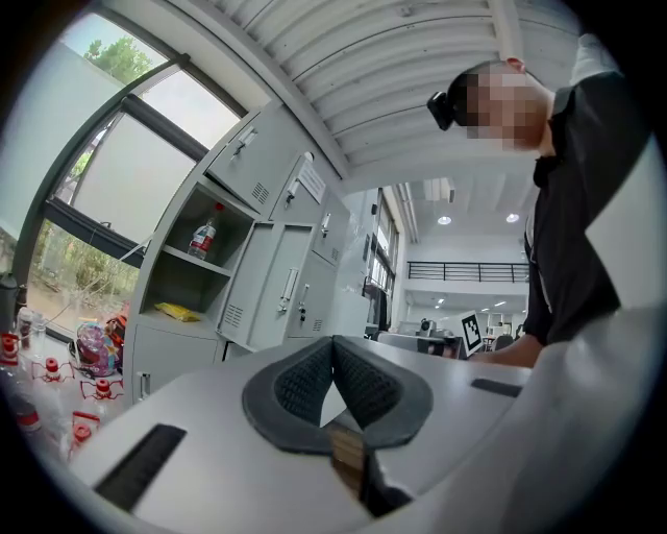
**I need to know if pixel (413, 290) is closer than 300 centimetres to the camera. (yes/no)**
no

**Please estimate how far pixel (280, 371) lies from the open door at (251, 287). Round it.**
about 47 centimetres

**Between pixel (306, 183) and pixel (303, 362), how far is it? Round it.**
about 84 centimetres

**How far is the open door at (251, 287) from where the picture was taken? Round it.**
about 47 centimetres

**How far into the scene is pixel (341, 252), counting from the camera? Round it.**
about 107 centimetres

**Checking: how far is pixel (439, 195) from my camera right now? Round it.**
about 423 centimetres

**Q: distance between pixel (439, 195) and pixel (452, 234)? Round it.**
about 208 centimetres

